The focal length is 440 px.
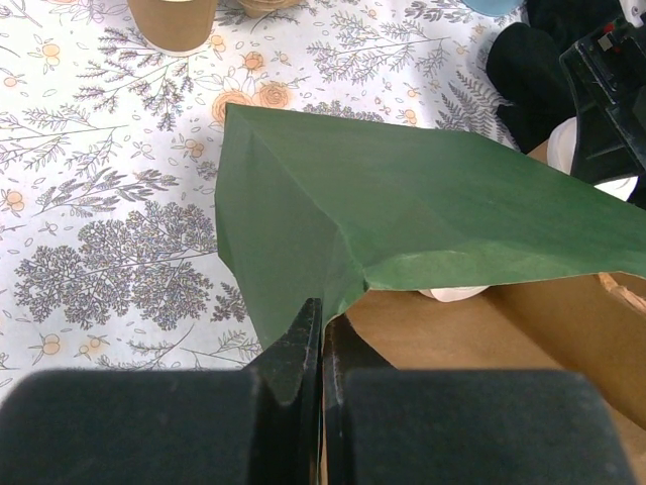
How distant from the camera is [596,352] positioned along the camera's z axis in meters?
0.262

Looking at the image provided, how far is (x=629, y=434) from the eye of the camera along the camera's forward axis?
9.18 inches

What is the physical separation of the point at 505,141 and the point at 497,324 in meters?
0.250

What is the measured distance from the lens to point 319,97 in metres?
0.428

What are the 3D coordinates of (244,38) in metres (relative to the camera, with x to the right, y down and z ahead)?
(-0.075, -0.196, 0.419)

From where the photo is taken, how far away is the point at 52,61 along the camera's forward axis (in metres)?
0.369

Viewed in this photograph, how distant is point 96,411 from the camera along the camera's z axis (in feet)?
0.106

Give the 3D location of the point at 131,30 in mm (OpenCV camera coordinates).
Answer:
(-172, -190, 392)

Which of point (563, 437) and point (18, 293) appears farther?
point (18, 293)

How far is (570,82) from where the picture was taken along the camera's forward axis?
0.310 m

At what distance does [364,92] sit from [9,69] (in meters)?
0.312

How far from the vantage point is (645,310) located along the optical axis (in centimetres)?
23.5

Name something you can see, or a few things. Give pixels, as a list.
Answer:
- green-and-brown paper bag [427,212]

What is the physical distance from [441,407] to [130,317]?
35.9 cm

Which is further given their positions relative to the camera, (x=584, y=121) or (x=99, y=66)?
(x=99, y=66)

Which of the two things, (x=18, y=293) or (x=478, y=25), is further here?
(x=478, y=25)

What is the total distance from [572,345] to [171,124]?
35.9 centimetres

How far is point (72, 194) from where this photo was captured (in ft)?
1.161
